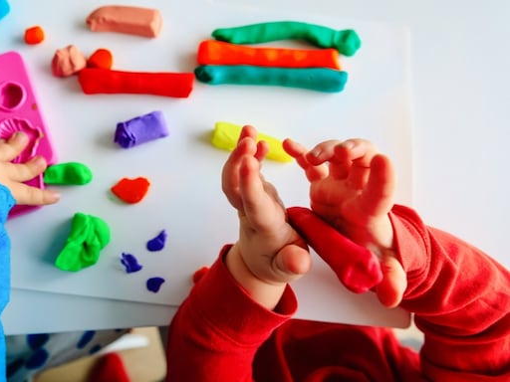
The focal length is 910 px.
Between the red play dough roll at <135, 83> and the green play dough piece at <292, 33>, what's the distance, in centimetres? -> 14.4 cm or so.
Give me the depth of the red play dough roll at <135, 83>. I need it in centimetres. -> Estimated at 79.1 cm.
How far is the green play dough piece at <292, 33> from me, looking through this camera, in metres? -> That's 0.802 m.
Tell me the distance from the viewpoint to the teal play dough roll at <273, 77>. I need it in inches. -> I'd estimate 31.1 in.
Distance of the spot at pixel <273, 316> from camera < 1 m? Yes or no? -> Yes
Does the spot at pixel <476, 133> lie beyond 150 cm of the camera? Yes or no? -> No
